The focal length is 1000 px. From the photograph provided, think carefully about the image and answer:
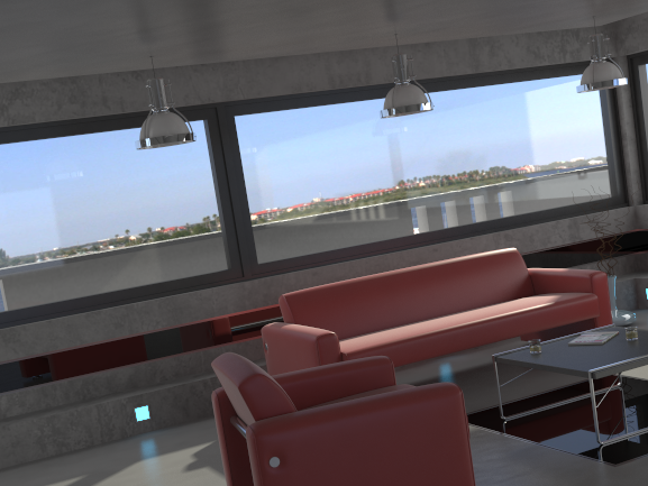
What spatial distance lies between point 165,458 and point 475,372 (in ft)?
8.72

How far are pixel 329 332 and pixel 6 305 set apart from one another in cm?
260

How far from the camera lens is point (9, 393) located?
749 centimetres

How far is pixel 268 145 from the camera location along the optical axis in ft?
28.1

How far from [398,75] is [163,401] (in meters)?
3.04

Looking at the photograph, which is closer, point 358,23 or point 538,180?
point 358,23

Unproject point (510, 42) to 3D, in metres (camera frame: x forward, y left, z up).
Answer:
(9.47, -1.75, 1.88)

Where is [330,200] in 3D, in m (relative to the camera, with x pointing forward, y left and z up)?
(8.83, -0.06, 0.37)

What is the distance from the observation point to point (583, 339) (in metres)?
6.45

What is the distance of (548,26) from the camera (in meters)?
8.11

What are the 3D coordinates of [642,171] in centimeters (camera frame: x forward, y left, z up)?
(1012, -322, 72)

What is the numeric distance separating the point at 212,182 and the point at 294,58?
1261 mm

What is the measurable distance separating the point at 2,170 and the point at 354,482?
4374 mm

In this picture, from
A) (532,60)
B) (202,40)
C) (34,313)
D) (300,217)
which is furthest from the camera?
(532,60)

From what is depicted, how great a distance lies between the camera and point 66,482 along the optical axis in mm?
6507

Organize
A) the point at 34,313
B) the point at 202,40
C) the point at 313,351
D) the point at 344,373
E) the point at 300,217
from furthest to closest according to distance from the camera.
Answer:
the point at 300,217 → the point at 34,313 → the point at 313,351 → the point at 202,40 → the point at 344,373

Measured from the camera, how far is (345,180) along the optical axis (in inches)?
350

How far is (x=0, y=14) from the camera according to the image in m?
4.43

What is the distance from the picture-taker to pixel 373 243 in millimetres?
8942

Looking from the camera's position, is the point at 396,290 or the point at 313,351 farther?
the point at 396,290

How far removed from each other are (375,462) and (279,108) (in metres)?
4.61

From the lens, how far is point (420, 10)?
20.4ft

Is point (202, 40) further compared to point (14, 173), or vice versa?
point (14, 173)
